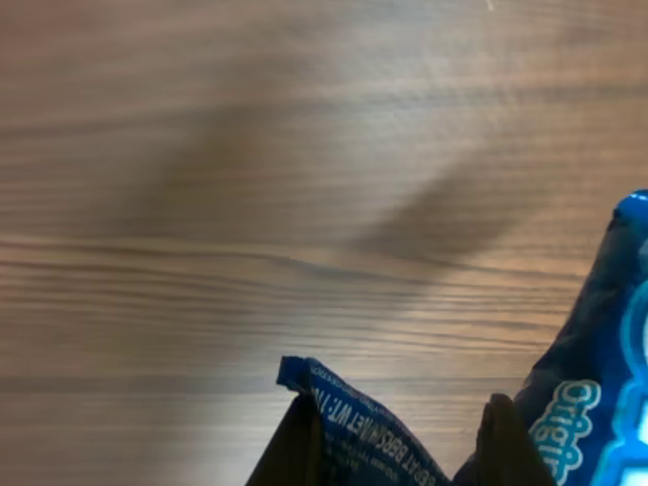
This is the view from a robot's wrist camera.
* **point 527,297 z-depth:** 28.4 cm.
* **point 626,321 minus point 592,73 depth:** -15.4 cm.
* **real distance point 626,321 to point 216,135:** 20.5 cm.
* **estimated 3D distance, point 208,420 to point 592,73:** 27.5 cm.
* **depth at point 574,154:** 26.6 cm.
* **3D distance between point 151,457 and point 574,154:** 28.1 cm.
